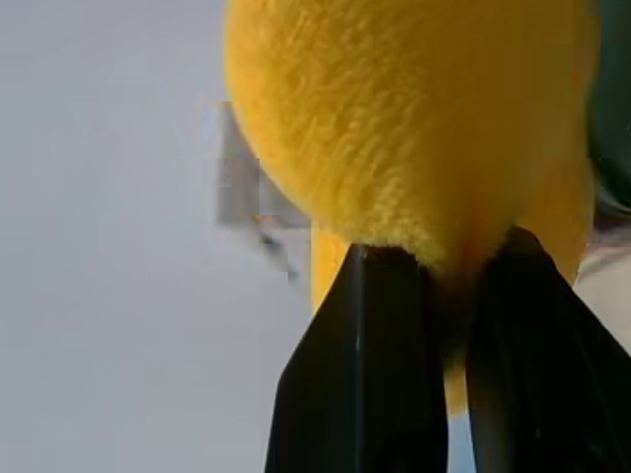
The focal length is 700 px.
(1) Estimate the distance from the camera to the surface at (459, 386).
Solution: 0.080 m
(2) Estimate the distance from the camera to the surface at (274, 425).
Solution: 0.064 m
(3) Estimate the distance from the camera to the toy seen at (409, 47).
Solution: 0.064 m
